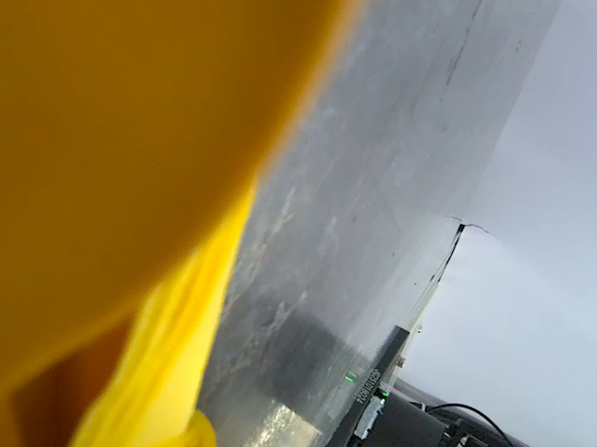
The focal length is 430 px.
(1) How far is the point at x=278, y=159 from where the picture was taken, in mm? Tell me briefly.
Solution: 78 mm from the camera.
(2) Which has the lower depth value, the point at x=337, y=266 or the point at x=534, y=344? Answer in a sentence.
Solution: The point at x=337, y=266 sits closer.
(3) The point at x=568, y=187 is how far from the camera, in mm? Tell me briefly.
Solution: Roughly 543 mm.
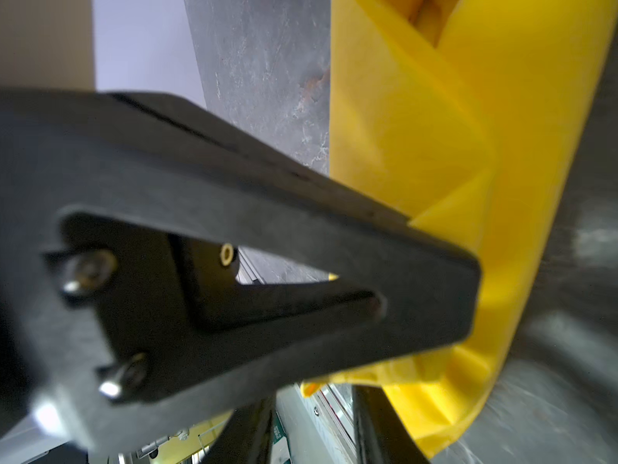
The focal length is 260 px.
(4) How far is the point at x=608, y=178 from where the picture was taken, in mm? Tell me briefly.
Solution: 57 mm from the camera.
(5) Which has the lower depth value, the point at x=548, y=333 or the point at x=214, y=81? Answer in a sentence.
Solution: The point at x=548, y=333 sits closer.
(6) The point at x=512, y=316 is how far from the camera, in mm? Tell me briefly.
Solution: Roughly 80 mm.
